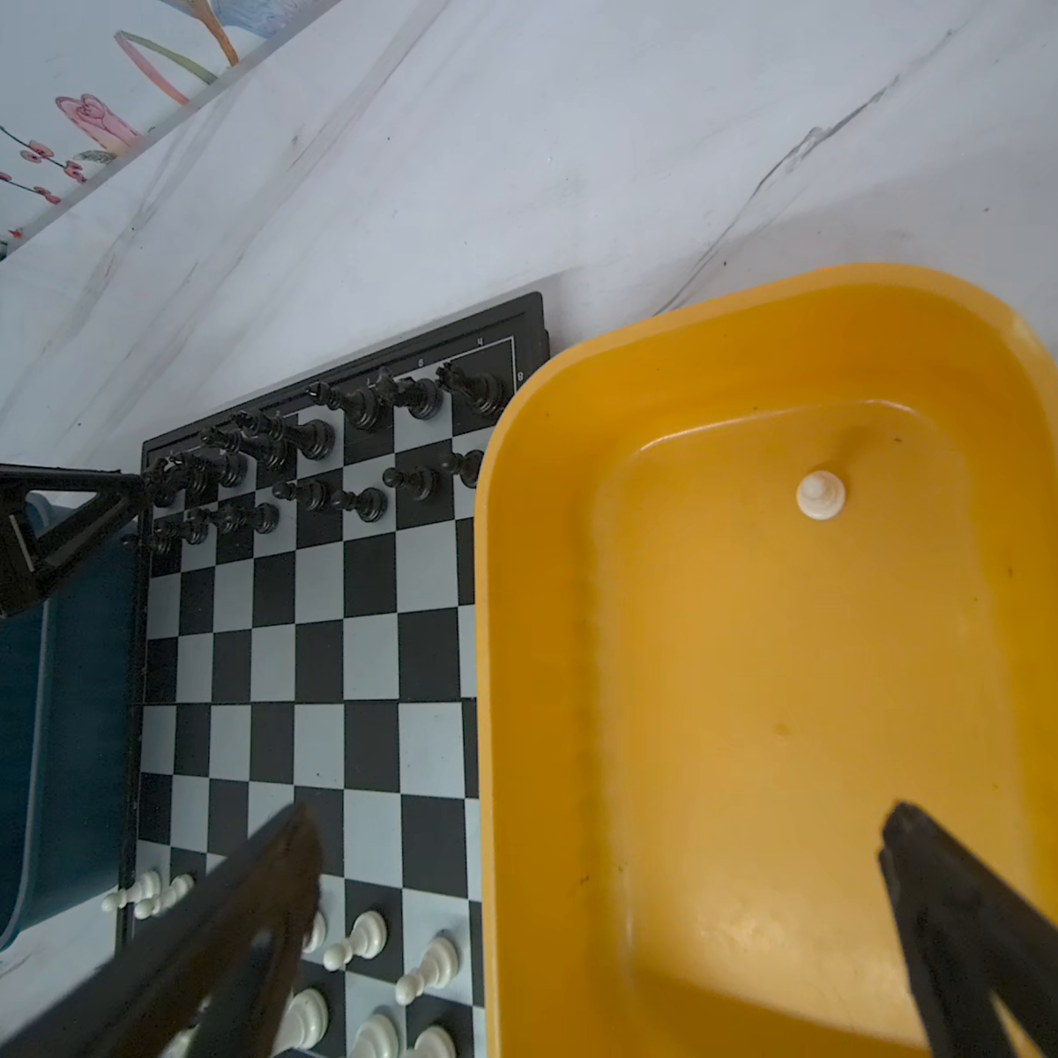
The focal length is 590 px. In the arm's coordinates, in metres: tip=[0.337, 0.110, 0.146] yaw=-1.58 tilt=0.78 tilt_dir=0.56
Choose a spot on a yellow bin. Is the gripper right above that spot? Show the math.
Yellow bin: at (749, 670)
Going straight down, the gripper lands at: (762, 712)
Offset right in the image ~ -0.004 m
Offset up in the image ~ 0.013 m
Image right, in the arm's axes = (cos(yaw), sin(yaw)) = (cos(-1.58), sin(-1.58)) = (-0.009, -1.000)
Image up, in the arm's axes = (-sin(yaw), cos(yaw)) = (1.000, -0.009)
Move = offset right * image right + offset up * image up = -0.004 * (-0.009, -1.000) + 0.013 * (1.000, -0.009) = (0.013, 0.004) m
Target = tip + move = (0.337, 0.110) + (0.013, 0.004) = (0.350, 0.114) m
Distance to move = sqrt(0.013**2 + 0.004**2) = 0.014 m
Lined up (within 0.02 m)? 0.014 < 0.02, so yes
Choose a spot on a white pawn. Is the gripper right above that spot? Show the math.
White pawn: at (361, 945)
Going straight down, the gripper lands at: (762, 712)
Offset right in the image ~ -0.164 m
Offset up in the image ~ -0.095 m
Image right, in the arm's axes = (cos(yaw), sin(yaw)) = (cos(-1.58), sin(-1.58)) = (-0.009, -1.000)
Image up, in the arm's axes = (-sin(yaw), cos(yaw)) = (1.000, -0.009)
Move = offset right * image right + offset up * image up = -0.164 * (-0.009, -1.000) + (-0.095) * (1.000, -0.009) = (-0.094, 0.165) m
Target = tip + move = (0.337, 0.110) + (-0.094, 0.165) = (0.243, 0.275) m
Distance to move = sqrt((-0.094)**2 + 0.165**2) = 0.190 m
Lined up (within 0.02 m)? 0.190 >= 0.02, so no
